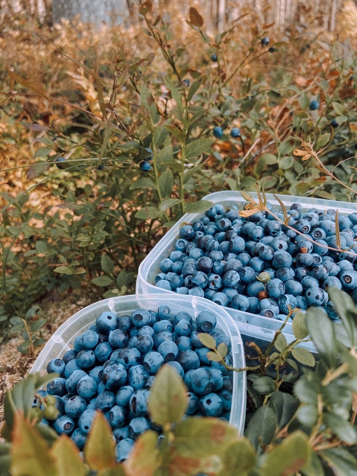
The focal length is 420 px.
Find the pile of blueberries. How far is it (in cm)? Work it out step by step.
Position in the image: (131, 373)
Endpoints: (32, 405), (230, 343)
Size in pixels = sqrt((230 - 32)**2 + (405 - 343)**2) = 207 px
Physical size ~ 12.5 cm
Distance = focal length * physical size / size in pixels = 420 * 12.5 / 207 = 25.4 cm
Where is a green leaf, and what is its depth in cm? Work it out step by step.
Position in the image: (202, 437)
Endpoints: (174, 440), (237, 434)
Size in pixels = sqrt((237 - 174)**2 + (440 - 434)**2) = 63 px
Physical size ~ 2.2 cm
Distance = focal length * physical size / size in pixels = 420 * 2.2 / 63 = 14.7 cm
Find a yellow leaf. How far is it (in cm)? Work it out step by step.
Position in the image: (100, 444)
Endpoints: (99, 470), (100, 411)
Size in pixels = sqrt((100 - 99)**2 + (470 - 411)**2) = 59 px
Physical size ~ 2.1 cm
Distance = focal length * physical size / size in pixels = 420 * 2.1 / 59 = 14.9 cm
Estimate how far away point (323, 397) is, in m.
0.168
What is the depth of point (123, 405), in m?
0.234
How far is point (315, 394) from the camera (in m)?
0.168
